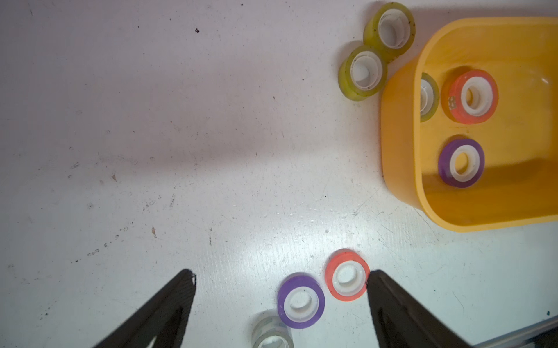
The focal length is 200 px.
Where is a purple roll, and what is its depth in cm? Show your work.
Position in the image: (468, 146)
Edge pixels: (461, 138), (461, 187)
Apparent size = 187 - 138 = 49 px
Physical size ~ 5.3 cm
Depth = focal length * physical size / apparent size = 200 * 5.3 / 49 = 21.6 cm
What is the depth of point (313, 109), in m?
0.210
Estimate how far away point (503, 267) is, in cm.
25.3
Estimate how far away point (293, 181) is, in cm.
21.3
